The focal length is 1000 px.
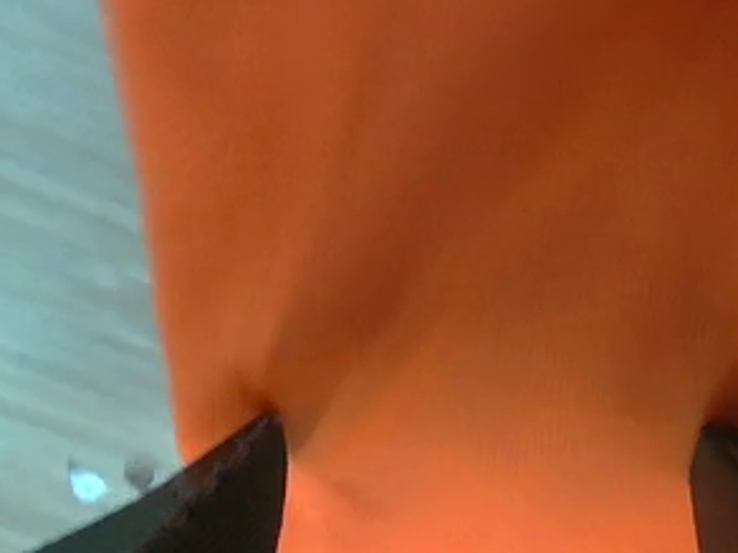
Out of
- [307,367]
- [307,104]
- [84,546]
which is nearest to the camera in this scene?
[84,546]

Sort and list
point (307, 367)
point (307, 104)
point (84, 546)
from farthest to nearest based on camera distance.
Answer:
point (307, 367) > point (307, 104) > point (84, 546)

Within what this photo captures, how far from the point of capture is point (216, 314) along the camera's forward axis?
144 mm

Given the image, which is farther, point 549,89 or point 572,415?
point 572,415

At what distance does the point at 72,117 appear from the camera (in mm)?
131

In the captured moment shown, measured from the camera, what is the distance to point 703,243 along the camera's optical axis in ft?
0.41

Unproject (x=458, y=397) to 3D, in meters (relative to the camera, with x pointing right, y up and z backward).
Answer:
(0.013, -0.018, -0.145)

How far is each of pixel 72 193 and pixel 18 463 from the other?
0.06 meters

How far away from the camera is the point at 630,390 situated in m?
0.14

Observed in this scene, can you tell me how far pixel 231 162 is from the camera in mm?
130

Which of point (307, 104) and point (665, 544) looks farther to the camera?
point (665, 544)

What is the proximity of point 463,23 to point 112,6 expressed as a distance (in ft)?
0.13

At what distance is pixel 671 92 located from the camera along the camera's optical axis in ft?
0.38

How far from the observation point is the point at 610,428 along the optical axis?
14.3cm

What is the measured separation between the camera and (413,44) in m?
0.12

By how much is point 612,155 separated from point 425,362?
4.1 cm

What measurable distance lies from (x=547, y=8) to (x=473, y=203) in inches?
1.06

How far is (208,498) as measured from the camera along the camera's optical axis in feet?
0.38

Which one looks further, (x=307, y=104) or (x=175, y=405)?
(x=175, y=405)

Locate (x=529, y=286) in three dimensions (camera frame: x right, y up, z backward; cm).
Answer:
(2.2, -0.1, -13.3)

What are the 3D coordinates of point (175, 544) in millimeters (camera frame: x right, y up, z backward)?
(-19, -27, -103)

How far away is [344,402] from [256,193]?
36mm

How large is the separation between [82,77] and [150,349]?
43mm
